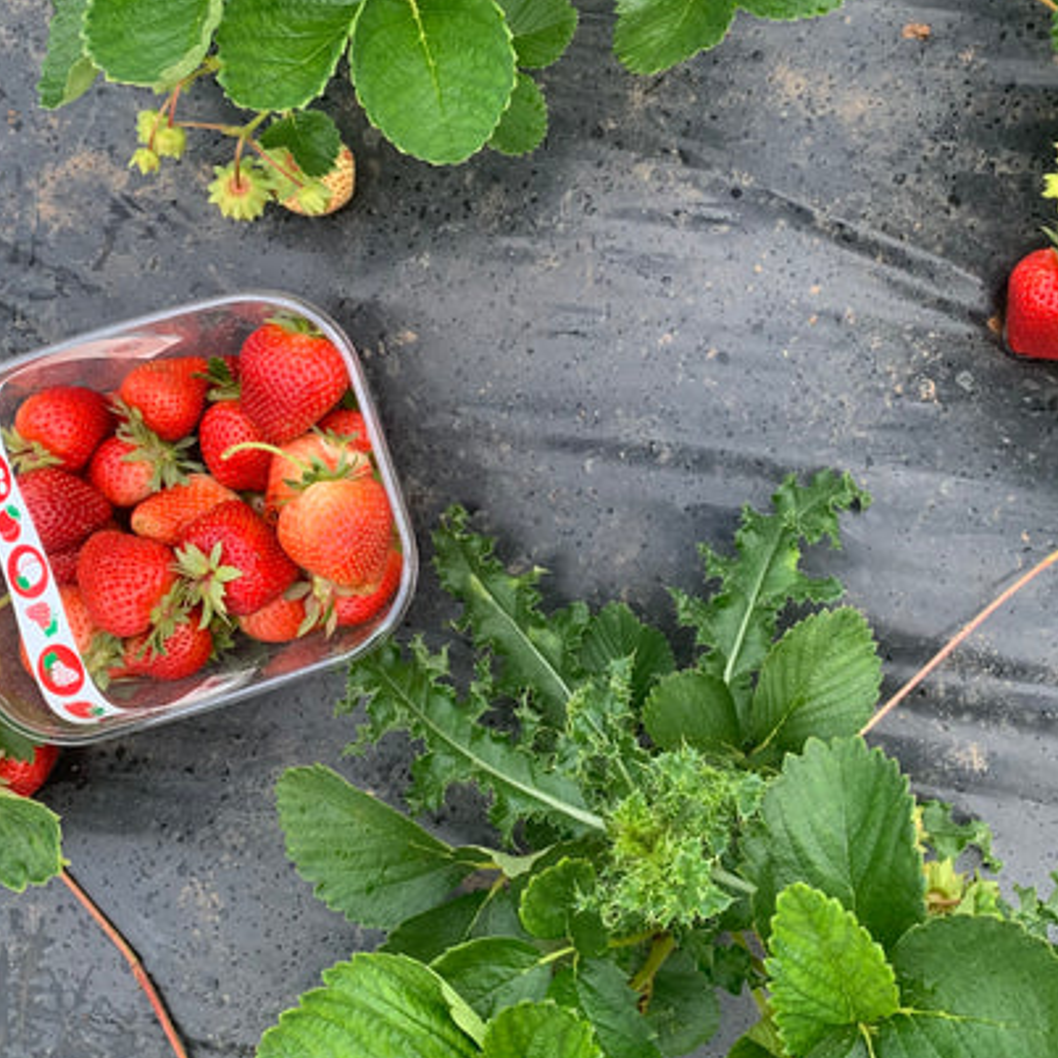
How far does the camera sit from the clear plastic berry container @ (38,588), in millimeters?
Around 692mm
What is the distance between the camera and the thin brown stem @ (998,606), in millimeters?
Around 758mm
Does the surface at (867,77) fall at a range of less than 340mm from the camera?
No
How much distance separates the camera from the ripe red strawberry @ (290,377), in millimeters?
Around 710mm
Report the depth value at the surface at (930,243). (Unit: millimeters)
Around 757mm
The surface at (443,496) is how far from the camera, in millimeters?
Around 767mm
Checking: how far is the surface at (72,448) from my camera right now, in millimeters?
Around 719mm
